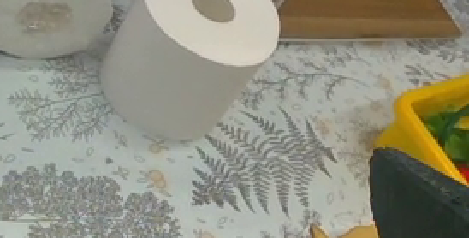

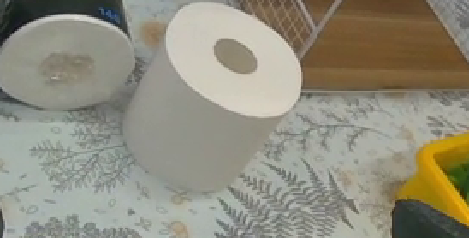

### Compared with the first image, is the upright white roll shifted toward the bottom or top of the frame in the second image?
bottom

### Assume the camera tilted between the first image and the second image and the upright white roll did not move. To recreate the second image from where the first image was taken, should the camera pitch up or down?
up

